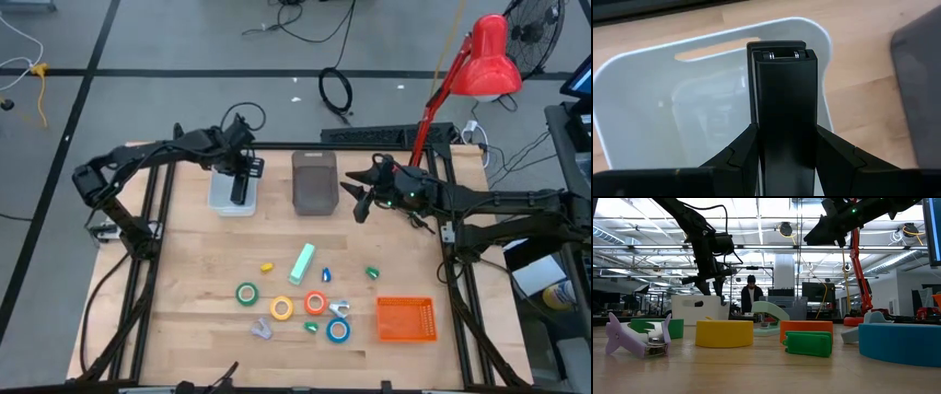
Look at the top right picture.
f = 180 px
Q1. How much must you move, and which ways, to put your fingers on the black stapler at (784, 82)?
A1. Left by 0.3 cm, up by 3.5 cm, back by 1.8 cm.

